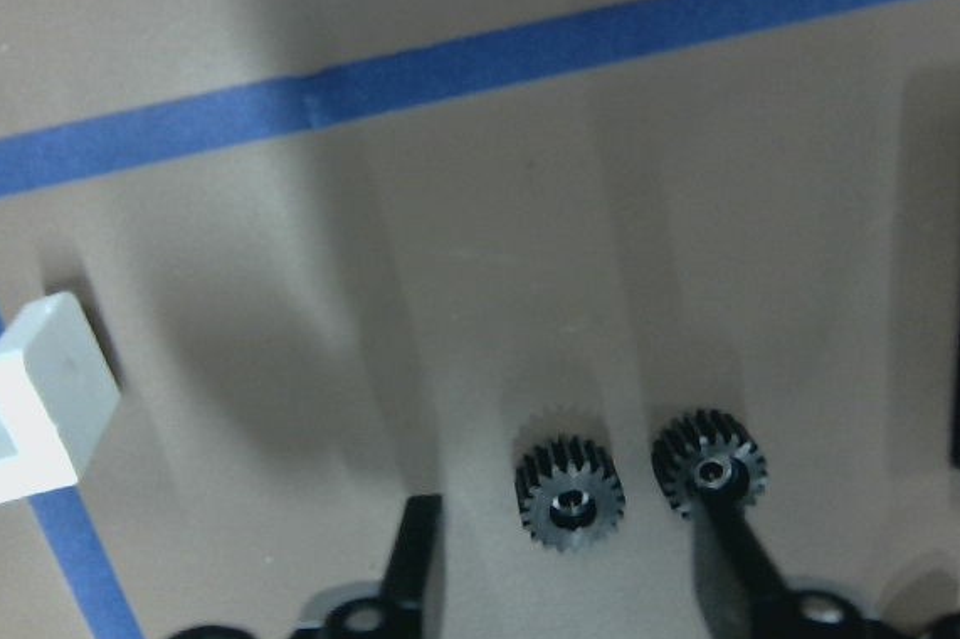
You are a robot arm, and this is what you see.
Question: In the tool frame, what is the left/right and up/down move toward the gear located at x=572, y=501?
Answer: right by 1 millimetre / up by 7 millimetres

